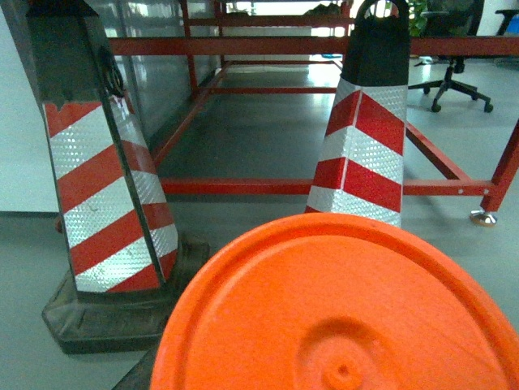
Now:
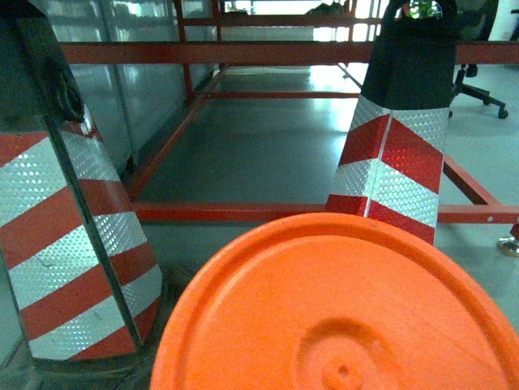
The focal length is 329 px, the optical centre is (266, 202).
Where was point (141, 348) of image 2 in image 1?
[164, 285]
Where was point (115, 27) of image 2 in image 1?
[130, 26]
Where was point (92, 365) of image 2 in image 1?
[125, 297]
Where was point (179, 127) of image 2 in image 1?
[186, 118]
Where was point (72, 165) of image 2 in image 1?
[117, 128]
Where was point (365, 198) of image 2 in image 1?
[343, 158]
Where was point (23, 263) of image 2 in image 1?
[75, 208]
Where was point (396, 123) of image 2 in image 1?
[366, 97]
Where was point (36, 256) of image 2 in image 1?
[86, 202]
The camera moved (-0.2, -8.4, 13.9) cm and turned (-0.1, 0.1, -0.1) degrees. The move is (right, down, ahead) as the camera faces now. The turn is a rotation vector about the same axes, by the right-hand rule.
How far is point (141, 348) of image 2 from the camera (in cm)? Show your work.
In image 1: (164, 285)
Lens distortion: small
With the camera's turn undone = (164, 285) rotated by (0.1, -0.1, 0.1) degrees = (163, 284)
Shift in y = 284 - 348 = -64 px
Pixels from centre = 284 - 202 = 82 px
Depth = (focal length · move down - pixels from centre · move ahead) / shift = (329 · (-8.4) - 82 · 13.9) / (-64) = (-2763.6 - 1139.8) / (-64) = -3903.4 / (-64) = 61.0 cm
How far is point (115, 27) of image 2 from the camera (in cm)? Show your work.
In image 1: (130, 26)
Lens distortion: small
With the camera's turn undone = (130, 26) rotated by (0.1, -0.1, 0.1) degrees = (130, 25)
Shift in x = 130 - 115 = 15 px
Pixels from centre = 130 - 266 = -136 px
Depth = (focal length · move right - pixels from centre · move ahead) / shift = (329 · (-0.2) - (-136) · 13.9) / 15 = (-65.8 - (-1890.4)) / 15 = 1824.6 / 15 = 121.6 cm
